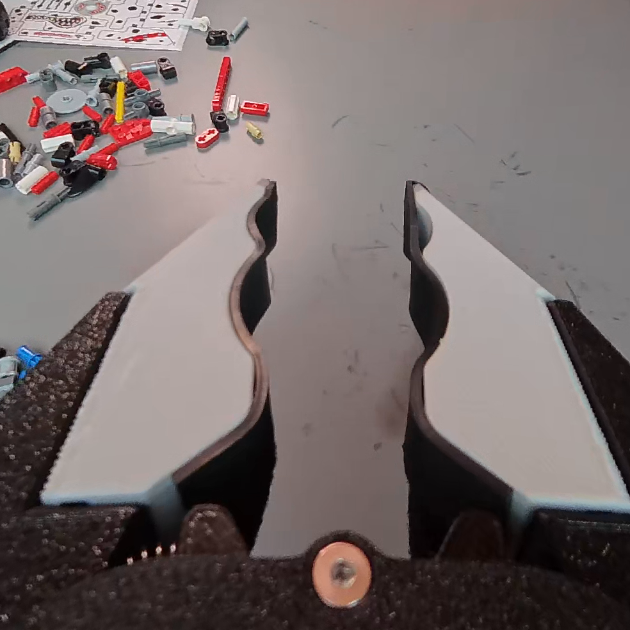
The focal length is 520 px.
Estimate the camera's range to point 584,223. Report lengths in inches.
10.2 inches
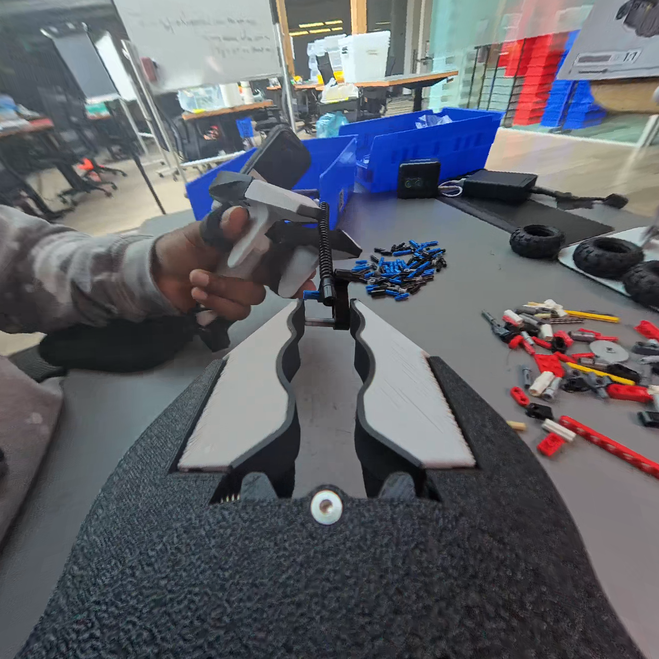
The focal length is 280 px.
Estimate the camera's range to point 153,426. Report lengths in inches.
2.8 inches
